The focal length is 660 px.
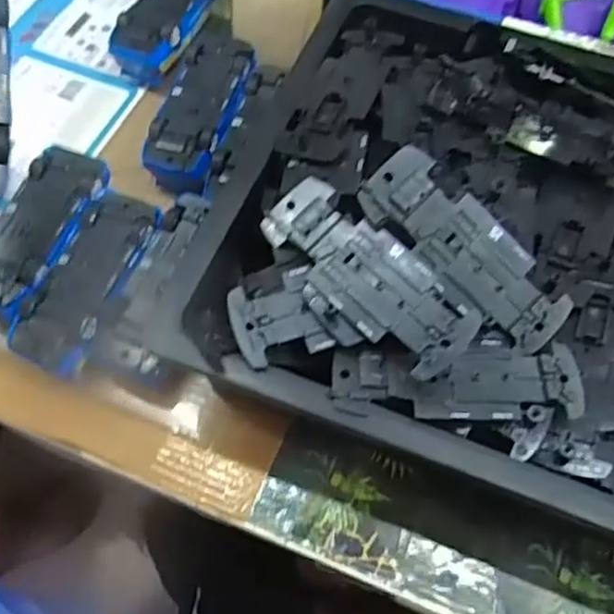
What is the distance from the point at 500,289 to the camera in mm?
352

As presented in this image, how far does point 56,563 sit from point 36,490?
12.4cm

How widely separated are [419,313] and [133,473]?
0.212m

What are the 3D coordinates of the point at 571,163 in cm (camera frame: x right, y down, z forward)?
(15.8, -8.5, 39.5)

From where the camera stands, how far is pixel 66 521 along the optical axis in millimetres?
1032

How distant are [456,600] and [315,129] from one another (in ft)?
0.963

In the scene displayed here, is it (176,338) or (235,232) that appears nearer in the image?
(176,338)

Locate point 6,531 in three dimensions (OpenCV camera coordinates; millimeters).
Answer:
(-452, 339, 981)

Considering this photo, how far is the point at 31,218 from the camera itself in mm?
452

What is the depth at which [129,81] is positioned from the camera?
573 millimetres

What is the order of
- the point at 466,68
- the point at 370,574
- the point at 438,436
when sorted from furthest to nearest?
1. the point at 466,68
2. the point at 370,574
3. the point at 438,436

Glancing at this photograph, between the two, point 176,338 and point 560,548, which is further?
point 560,548

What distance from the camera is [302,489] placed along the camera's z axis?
1.341 ft

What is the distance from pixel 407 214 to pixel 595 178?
0.132 meters

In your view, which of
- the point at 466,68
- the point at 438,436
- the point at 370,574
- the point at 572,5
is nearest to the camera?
the point at 438,436

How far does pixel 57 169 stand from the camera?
47.0cm

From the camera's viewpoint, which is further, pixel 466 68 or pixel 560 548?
pixel 466 68

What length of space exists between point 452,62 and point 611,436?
0.845 feet

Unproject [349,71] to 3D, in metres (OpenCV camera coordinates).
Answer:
(0.028, -0.155, 0.441)

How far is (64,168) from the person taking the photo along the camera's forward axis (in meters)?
0.472

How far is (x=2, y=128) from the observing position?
1.256ft

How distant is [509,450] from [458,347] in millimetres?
59

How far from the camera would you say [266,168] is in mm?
408
